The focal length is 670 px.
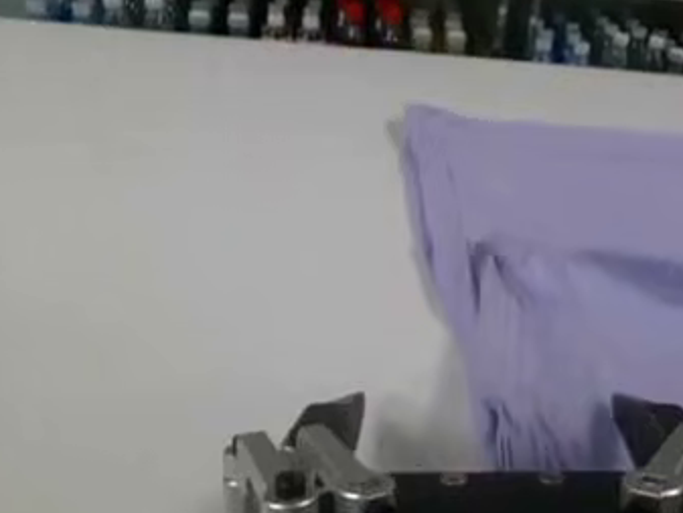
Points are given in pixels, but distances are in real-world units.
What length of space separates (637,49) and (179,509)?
144.2 centimetres

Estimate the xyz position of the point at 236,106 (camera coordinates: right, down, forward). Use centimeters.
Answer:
(-6.8, -10.0, 45.9)

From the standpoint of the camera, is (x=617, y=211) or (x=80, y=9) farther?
(x=80, y=9)

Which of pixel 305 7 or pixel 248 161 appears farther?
pixel 305 7

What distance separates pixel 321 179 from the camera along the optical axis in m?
0.388

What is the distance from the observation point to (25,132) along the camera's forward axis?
418 mm

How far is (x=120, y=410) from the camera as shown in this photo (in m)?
0.249

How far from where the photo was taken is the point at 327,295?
30.3cm

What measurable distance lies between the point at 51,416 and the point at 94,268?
84 mm

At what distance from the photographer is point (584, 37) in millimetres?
1450

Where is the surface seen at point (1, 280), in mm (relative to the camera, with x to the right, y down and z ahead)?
(-141, 10, 306)

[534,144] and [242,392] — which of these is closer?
[242,392]

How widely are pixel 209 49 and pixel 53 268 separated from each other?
11.12 inches

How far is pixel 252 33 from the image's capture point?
4.520ft

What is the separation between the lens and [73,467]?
0.230 meters

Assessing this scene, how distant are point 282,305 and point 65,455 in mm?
100

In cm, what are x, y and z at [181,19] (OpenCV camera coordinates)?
(-30.8, -46.7, 137.3)

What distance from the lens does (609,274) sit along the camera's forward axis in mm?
307

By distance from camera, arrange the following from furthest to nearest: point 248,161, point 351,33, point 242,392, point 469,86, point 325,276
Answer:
point 351,33 → point 469,86 → point 248,161 → point 325,276 → point 242,392

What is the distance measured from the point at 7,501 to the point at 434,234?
0.203 metres

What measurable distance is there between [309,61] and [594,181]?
0.821ft

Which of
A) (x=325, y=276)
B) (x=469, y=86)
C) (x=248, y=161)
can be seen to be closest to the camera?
(x=325, y=276)

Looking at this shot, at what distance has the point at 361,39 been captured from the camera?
134.7cm
